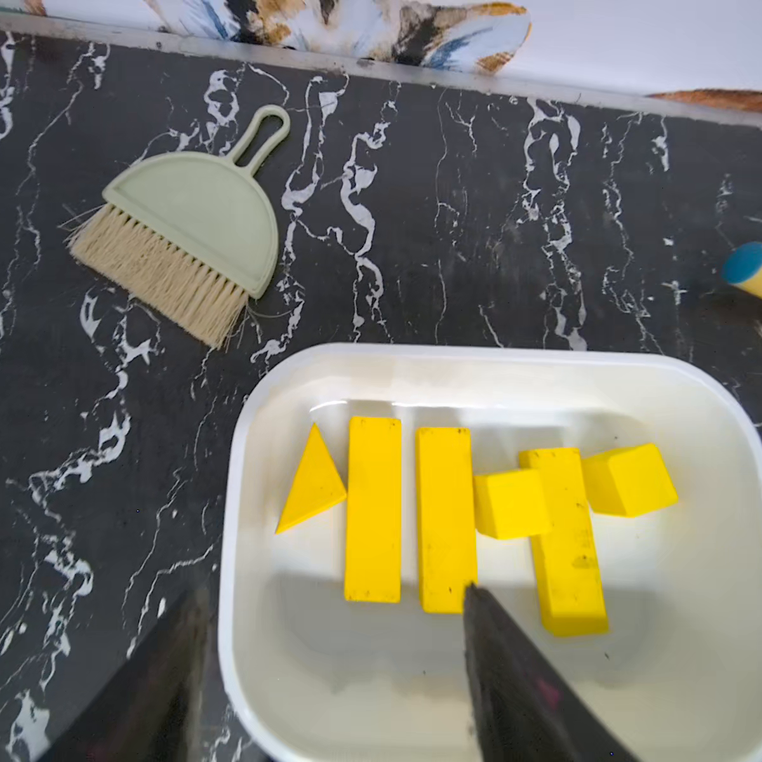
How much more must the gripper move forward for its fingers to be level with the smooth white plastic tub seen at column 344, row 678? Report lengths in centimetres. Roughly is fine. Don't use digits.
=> seven centimetres
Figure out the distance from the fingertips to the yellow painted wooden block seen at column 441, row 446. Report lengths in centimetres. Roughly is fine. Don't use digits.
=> fifteen centimetres
